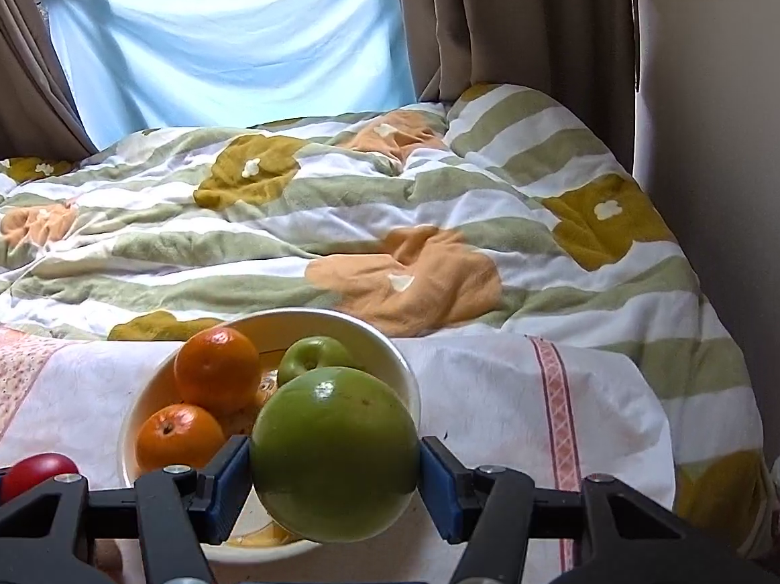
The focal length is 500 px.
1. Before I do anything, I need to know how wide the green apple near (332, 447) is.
4.3 cm
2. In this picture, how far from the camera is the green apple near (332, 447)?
11.8 cm
